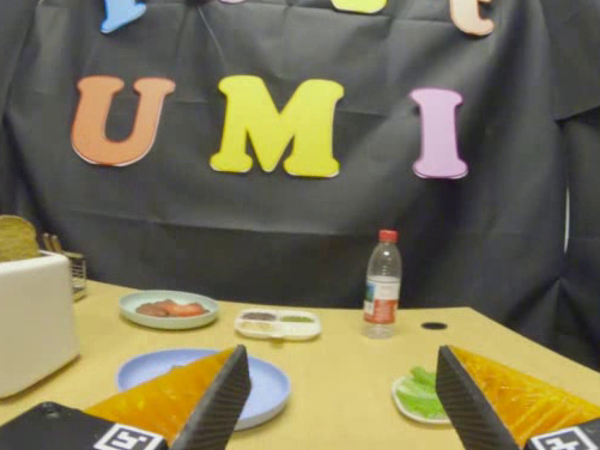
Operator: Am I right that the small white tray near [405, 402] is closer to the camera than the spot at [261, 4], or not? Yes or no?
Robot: Yes.
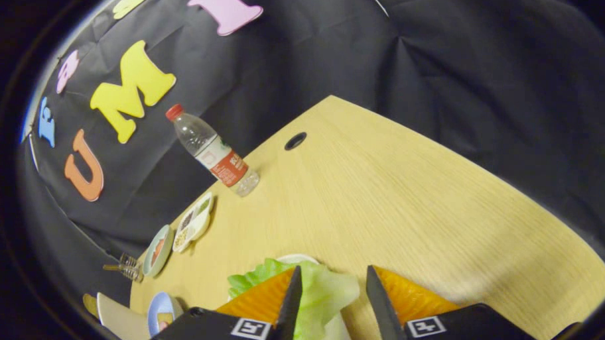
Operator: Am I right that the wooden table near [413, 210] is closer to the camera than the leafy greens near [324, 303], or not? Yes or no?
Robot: No.
